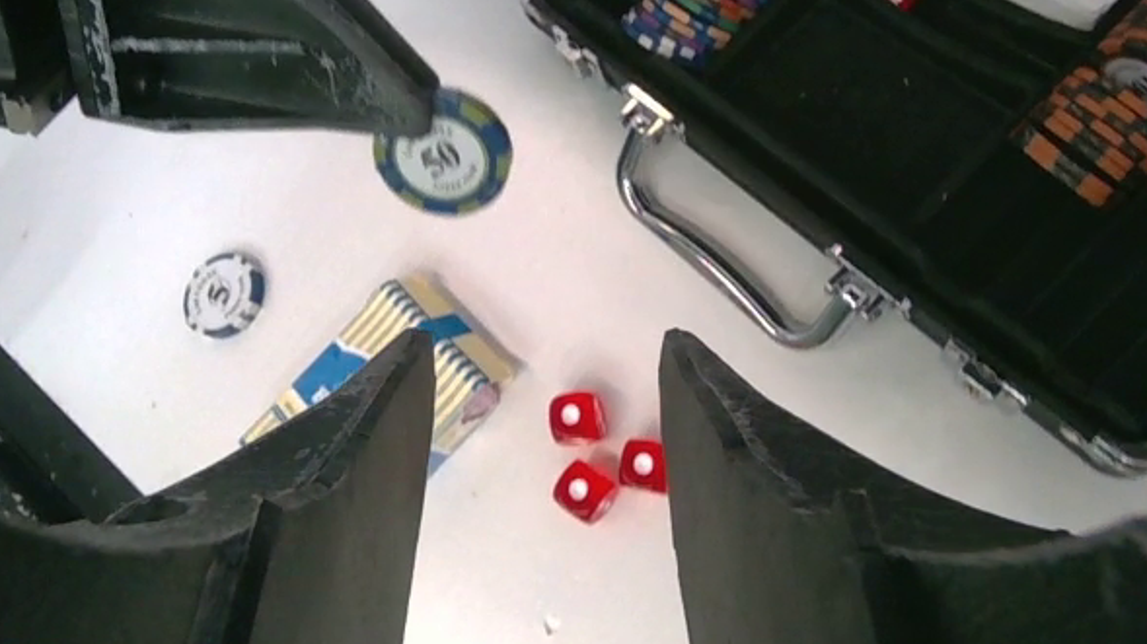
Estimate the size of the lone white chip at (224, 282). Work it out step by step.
Real span ≈ 4.2 cm
Opposite edges: (224, 251), (224, 337)
Apparent span = 337 − 251 = 86 px
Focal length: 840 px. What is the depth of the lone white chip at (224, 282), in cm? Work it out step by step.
Distance from the camera = focal length × real span ÷ apparent span = 840 × 4.2 ÷ 86 = 41.0 cm
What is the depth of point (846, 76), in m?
0.336
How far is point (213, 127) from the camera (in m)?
0.223
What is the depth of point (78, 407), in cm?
40.4
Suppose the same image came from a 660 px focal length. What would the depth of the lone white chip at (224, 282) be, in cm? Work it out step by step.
Distance from the camera = focal length × real span ÷ apparent span = 660 × 4.2 ÷ 86 = 32.2 cm
